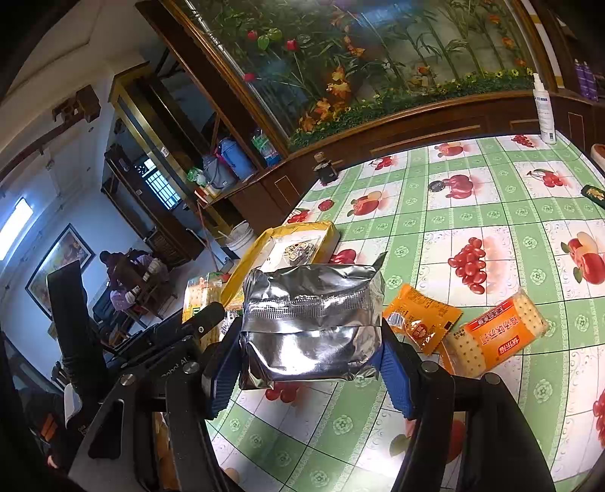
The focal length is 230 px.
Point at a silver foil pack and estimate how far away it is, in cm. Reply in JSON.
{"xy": [310, 322], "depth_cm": 9.8}
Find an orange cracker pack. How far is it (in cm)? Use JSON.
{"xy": [495, 339], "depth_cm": 15.7}
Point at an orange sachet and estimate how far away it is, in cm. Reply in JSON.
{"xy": [422, 320], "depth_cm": 22.5}
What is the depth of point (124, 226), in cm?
370.3
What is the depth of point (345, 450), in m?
0.176
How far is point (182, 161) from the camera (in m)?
1.854
